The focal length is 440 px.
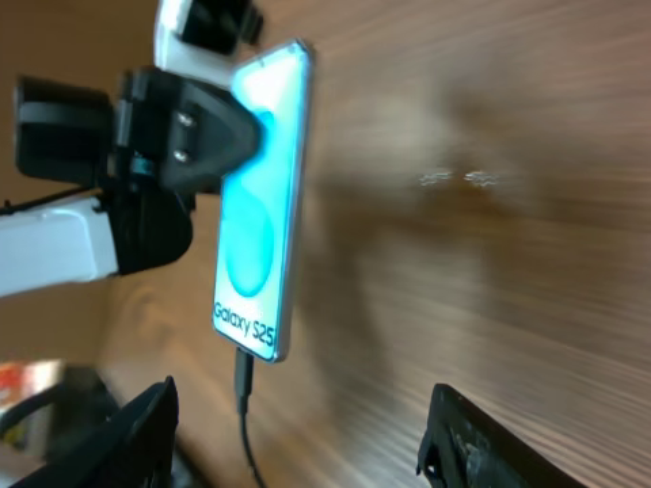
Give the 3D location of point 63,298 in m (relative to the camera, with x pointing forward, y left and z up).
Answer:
(0.829, 0.513, -0.108)

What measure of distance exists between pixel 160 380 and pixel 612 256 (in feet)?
1.991

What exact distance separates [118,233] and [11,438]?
6.444 ft

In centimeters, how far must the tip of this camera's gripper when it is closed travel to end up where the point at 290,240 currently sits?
10.4

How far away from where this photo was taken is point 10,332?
2.552ft

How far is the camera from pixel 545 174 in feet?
0.861

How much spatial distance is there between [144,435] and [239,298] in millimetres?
144

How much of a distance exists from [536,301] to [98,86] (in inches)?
33.43

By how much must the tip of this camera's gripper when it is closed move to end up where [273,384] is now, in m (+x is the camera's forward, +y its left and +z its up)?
(0.341, 0.047, -0.105)

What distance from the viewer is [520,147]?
27.6 cm

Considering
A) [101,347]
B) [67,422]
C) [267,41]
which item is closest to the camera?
[267,41]

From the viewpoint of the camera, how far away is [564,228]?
25.1 centimetres

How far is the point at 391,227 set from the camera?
0.347 meters

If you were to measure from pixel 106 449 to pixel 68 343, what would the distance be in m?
0.936

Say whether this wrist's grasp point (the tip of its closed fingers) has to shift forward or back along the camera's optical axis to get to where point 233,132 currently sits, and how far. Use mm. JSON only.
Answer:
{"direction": "forward", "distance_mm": 117}

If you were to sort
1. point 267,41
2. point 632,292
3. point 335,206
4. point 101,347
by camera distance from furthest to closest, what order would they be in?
point 101,347 > point 267,41 > point 335,206 > point 632,292

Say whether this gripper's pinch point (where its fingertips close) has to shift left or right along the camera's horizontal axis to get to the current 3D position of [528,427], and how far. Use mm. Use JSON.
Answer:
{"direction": "right", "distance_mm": 119}

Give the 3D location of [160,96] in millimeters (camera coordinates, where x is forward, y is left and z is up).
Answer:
(243, 93, 83)

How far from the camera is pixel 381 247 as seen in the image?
0.352 m

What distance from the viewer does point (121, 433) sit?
0.067 meters

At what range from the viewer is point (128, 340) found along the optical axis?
78.0cm

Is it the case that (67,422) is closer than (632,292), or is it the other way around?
(632,292)

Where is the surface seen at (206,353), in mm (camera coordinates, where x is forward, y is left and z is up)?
(547, 150, -138)

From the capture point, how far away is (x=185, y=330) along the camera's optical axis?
0.604 m

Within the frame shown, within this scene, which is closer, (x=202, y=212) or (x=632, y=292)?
(x=632, y=292)

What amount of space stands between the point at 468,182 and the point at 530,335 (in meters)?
0.106

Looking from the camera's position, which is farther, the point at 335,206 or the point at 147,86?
the point at 335,206
